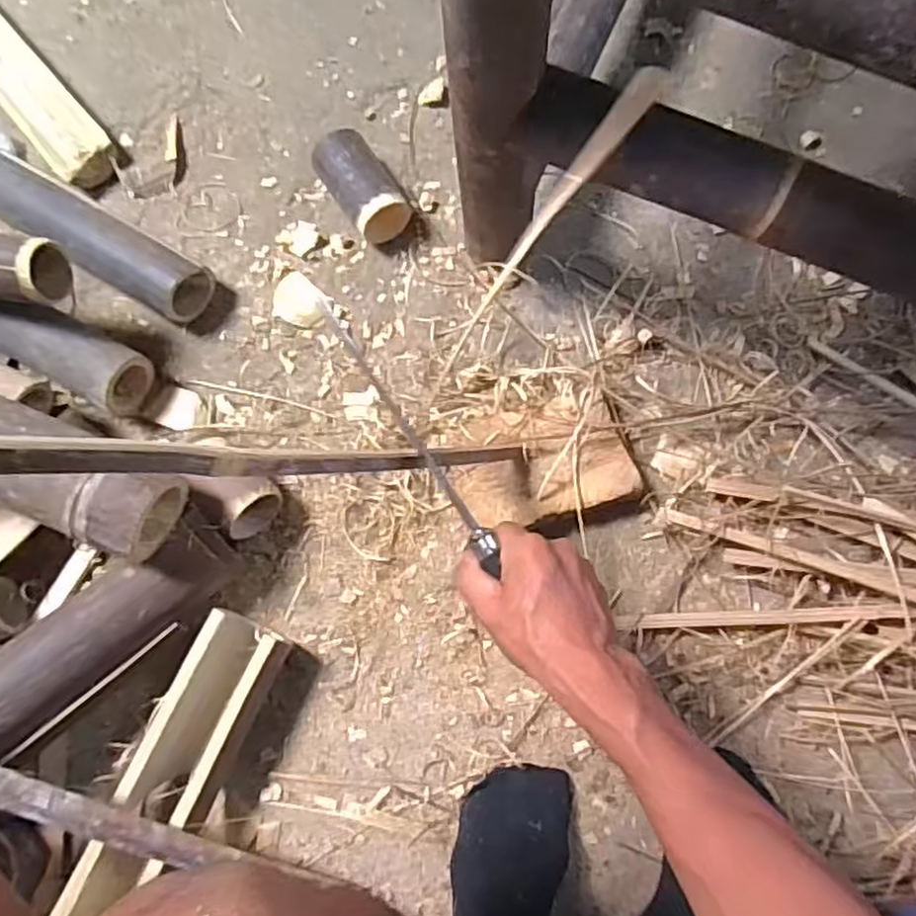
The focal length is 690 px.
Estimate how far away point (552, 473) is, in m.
0.654
